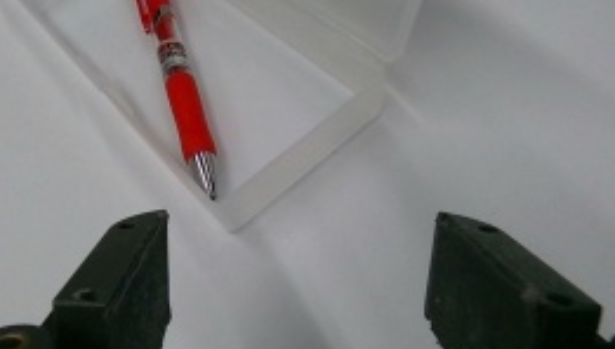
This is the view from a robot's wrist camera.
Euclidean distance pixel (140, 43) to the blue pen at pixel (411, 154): No blue pen in view.
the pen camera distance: 19.2 cm.
